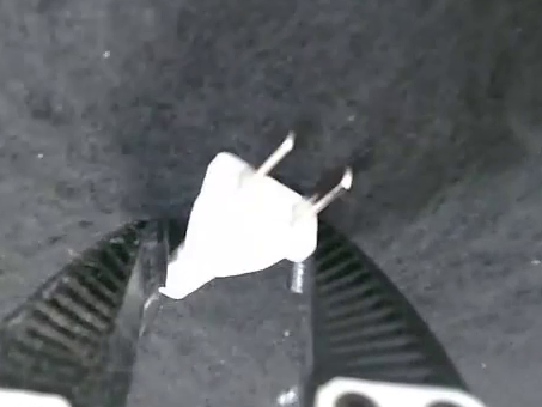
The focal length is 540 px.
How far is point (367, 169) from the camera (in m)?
0.107
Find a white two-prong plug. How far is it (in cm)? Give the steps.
Pixel: (245, 219)
Edge pixels: (196, 199), (312, 253)
Size in the image = sqrt((312 - 196)^2 + (253 - 199)^2) = 128 px
True size: about 2.6 cm
Distance from the camera = focal length * true size / size in the image = 540 * 2.6 / 128 = 11.0 cm
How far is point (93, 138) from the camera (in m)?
0.102
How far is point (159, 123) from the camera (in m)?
0.100
